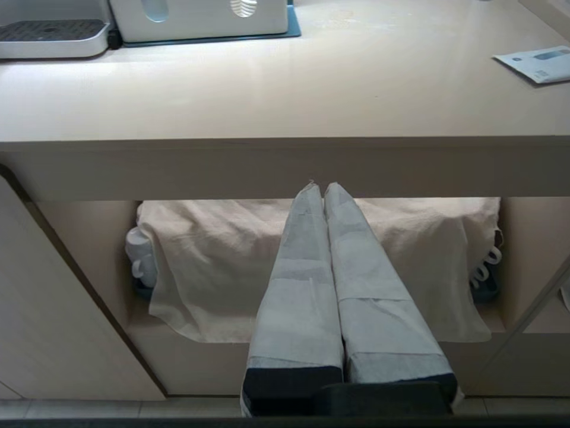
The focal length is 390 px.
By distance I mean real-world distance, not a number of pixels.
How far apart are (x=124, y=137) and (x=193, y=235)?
13.73 inches

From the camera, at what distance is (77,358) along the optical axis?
0.88 meters

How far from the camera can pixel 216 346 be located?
2.721ft

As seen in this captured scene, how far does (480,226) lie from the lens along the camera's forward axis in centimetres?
73.6

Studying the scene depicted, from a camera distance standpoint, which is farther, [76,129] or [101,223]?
[101,223]

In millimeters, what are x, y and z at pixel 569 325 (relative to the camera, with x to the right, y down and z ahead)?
(598, 234, 800)

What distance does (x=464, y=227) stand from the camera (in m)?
0.73

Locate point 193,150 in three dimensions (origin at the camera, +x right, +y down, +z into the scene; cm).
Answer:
(-10.7, -7.4, 45.8)

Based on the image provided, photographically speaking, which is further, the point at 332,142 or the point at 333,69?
the point at 333,69

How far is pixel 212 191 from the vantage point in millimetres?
504

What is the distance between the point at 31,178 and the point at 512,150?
1.970 ft

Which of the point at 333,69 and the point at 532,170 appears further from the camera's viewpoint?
the point at 333,69

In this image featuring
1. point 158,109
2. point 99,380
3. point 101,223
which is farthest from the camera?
point 99,380

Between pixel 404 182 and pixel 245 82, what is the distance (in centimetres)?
25.7

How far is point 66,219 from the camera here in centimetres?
61.3

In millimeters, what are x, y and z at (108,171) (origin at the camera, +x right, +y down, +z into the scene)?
(-221, -53, 488)

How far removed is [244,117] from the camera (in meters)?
0.48

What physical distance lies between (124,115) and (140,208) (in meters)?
0.37

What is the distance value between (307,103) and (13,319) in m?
0.70

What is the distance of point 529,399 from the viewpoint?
40.93 inches

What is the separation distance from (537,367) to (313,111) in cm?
85.9

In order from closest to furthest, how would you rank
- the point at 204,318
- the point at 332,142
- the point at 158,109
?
the point at 332,142 → the point at 158,109 → the point at 204,318

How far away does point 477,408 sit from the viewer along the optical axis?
103.4 cm
